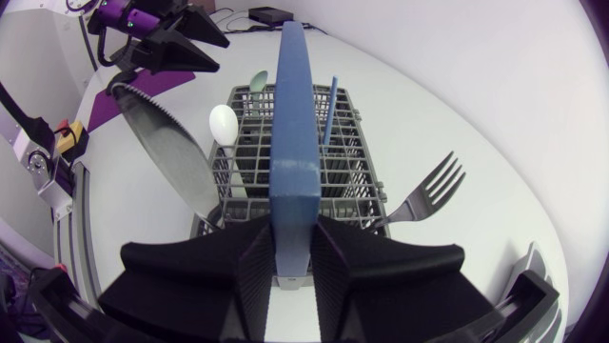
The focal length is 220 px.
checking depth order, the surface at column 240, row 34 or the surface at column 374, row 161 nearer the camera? That's the surface at column 374, row 161.
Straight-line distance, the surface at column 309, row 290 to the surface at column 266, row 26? 92.5 centimeters
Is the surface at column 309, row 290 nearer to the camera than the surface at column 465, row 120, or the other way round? The surface at column 309, row 290 is in front.
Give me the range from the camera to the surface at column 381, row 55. I'd estimate 64.3 centimeters.
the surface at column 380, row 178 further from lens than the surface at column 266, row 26 no
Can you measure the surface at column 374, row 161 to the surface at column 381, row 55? Roughly 49.1 centimeters.
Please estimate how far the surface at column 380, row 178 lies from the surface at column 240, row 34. Somewhere around 76.4 centimeters.
